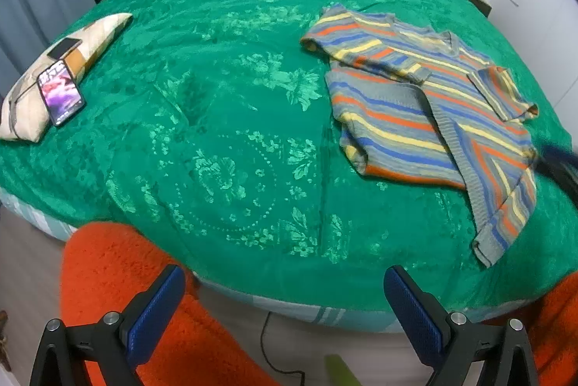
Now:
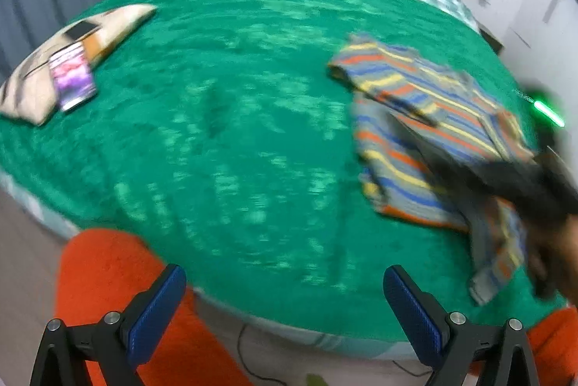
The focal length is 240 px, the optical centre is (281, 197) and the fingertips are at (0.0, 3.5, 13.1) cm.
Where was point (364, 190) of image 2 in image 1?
[346, 153]
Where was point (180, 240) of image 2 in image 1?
[169, 225]
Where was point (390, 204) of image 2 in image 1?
[373, 163]
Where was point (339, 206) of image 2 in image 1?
[321, 173]
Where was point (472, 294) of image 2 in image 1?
[477, 254]
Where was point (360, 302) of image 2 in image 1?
[353, 270]
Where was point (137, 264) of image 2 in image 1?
[131, 248]
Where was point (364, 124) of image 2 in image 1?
[338, 89]
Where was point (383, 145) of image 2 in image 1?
[360, 106]
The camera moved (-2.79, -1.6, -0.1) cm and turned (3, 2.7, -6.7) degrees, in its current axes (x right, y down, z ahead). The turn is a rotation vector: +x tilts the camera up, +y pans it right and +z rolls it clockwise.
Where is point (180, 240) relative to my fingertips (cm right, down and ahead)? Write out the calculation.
In image 1: (169, 225)
Lens distortion: too large to triangulate
Depth ≈ 21.5 cm
Right of the camera ≈ -9.9 cm
Down from the camera ≈ 4.2 cm
Offset = (right, down, depth) − fingertips = (-9.9, 4.2, 21.5) − (0.0, 3.5, 13.1) = (-9.9, 0.7, 8.4) cm
Would closing now pinch that exact spot? no
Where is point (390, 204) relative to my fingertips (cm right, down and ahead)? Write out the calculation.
In image 1: (373, 163)
Lens distortion: too large to triangulate
Depth ≈ 21.3 cm
Right of the camera ≈ 10.4 cm
Down from the camera ≈ 0.7 cm
Offset = (right, down, depth) − fingertips = (10.4, 0.7, 21.3) − (0.0, 3.5, 13.1) = (10.4, -2.8, 8.2) cm
Would closing now pinch that exact spot? no
